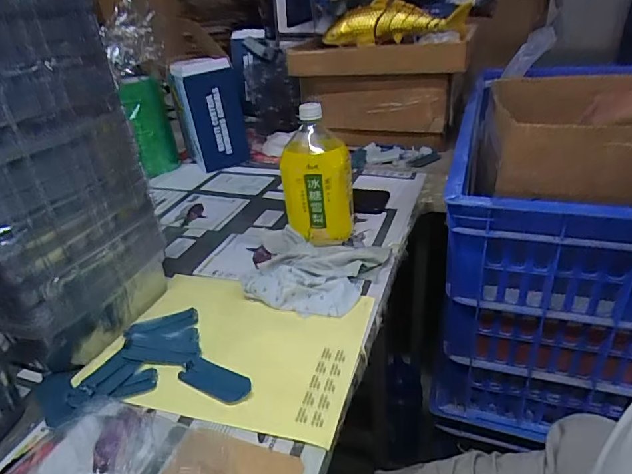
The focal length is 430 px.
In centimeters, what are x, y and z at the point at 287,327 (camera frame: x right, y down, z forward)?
(-3.4, 10.6, 50.8)

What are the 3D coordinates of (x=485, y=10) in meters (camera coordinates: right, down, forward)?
(0.465, -0.621, 1.184)

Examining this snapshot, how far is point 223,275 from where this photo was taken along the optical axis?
24.19 inches

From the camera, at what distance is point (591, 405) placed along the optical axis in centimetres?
66.7

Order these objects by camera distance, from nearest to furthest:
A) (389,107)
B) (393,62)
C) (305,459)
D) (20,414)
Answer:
(305,459)
(20,414)
(393,62)
(389,107)

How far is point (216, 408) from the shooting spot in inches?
16.16

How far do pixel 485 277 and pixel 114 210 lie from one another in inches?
19.09

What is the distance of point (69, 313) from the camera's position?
1.462 ft

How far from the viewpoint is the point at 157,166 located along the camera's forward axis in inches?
38.24

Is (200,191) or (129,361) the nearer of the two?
(129,361)

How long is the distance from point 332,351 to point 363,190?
0.407 m

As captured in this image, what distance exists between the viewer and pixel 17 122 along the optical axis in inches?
14.50

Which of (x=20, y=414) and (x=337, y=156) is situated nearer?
(x=20, y=414)

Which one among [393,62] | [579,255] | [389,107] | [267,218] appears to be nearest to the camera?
[579,255]

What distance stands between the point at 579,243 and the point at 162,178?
795 millimetres

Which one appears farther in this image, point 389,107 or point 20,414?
point 389,107

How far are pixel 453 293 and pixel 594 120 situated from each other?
30.5 cm

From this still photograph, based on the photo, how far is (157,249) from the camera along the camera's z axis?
1.837 ft

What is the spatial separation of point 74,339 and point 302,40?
96.4cm

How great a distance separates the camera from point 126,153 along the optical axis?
1.609 feet

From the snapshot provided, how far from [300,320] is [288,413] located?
0.136 metres

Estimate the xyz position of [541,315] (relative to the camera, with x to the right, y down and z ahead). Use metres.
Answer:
(0.316, 0.111, 0.607)

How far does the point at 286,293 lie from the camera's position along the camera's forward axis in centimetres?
52.6
